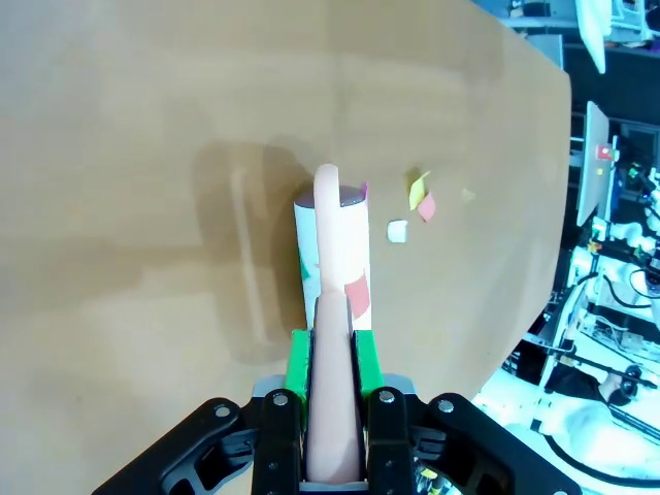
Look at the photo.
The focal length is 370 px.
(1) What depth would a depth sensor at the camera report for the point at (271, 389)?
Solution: 124 mm
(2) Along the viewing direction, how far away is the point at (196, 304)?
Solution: 189 mm
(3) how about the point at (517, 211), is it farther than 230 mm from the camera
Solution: Yes
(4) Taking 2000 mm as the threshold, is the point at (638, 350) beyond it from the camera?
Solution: Yes
